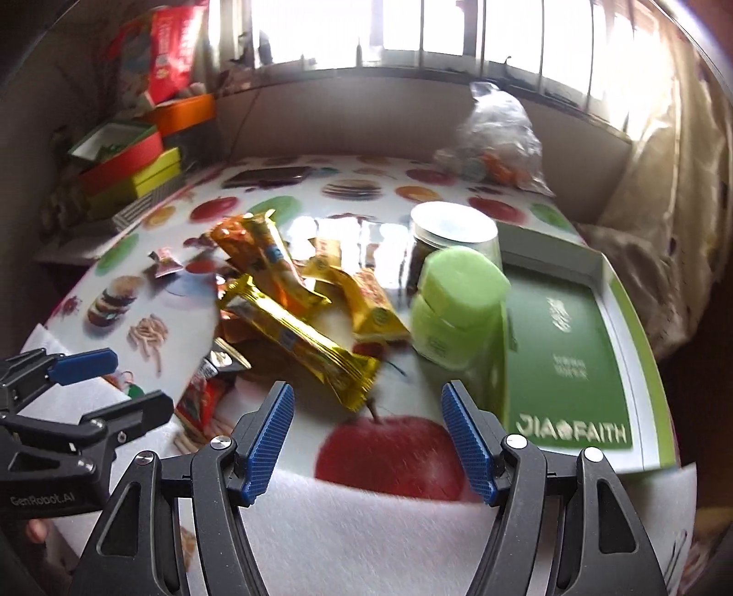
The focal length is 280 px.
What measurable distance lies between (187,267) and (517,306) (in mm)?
340

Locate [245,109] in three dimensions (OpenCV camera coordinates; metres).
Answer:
(-0.307, -0.521, 0.542)

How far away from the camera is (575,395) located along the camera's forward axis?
0.16 meters

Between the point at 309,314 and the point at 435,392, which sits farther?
the point at 309,314

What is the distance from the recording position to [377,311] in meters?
0.20

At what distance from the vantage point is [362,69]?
1.536 ft

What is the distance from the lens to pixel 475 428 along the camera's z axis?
8.0 cm

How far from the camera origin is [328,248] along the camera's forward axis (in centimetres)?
25.0

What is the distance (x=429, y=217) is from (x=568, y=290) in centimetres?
17.1

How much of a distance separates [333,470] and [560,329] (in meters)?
0.21

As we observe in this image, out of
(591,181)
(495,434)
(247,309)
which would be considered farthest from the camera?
(591,181)

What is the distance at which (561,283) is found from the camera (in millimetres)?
246

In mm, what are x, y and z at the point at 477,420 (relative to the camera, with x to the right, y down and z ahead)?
(37, 35, 83)

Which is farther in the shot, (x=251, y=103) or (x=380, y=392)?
(x=251, y=103)

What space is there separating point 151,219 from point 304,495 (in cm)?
50.8

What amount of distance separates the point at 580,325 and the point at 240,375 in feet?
0.94

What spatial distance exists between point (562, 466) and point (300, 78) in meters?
0.78

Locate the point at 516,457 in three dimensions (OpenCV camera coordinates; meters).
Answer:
(0.043, 0.041, 0.063)

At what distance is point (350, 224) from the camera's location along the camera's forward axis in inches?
12.77

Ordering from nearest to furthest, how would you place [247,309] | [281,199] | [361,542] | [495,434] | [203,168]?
1. [495,434]
2. [361,542]
3. [247,309]
4. [281,199]
5. [203,168]

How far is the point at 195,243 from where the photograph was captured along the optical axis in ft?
0.94

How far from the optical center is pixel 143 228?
1.171ft

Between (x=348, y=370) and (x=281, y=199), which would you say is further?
(x=281, y=199)
